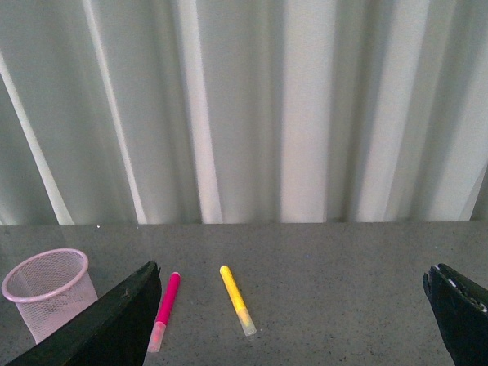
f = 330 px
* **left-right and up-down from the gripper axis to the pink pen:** Left 14.0 centimeters, then down 28.8 centimeters.
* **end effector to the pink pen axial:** 19.5 centimeters.
